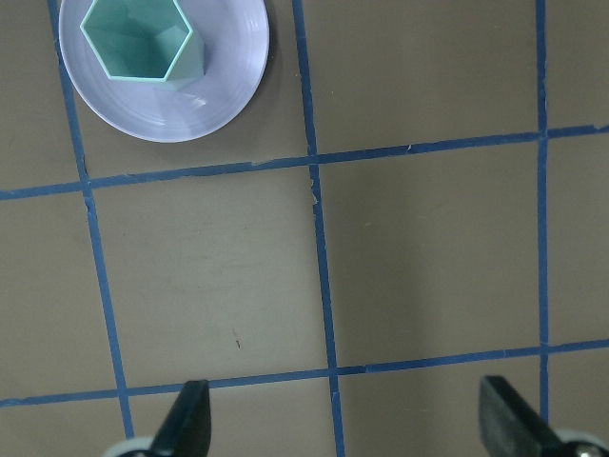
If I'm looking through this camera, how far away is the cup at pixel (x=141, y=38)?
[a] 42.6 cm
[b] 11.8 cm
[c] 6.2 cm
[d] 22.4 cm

a

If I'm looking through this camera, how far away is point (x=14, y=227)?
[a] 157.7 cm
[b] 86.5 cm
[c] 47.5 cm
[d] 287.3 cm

c

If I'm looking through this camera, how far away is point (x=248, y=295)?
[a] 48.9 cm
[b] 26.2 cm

a

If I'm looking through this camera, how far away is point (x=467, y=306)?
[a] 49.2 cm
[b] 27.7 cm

a

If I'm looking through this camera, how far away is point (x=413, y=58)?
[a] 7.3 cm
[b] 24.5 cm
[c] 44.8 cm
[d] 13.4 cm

c

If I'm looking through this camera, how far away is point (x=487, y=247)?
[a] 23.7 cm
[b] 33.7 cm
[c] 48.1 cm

c

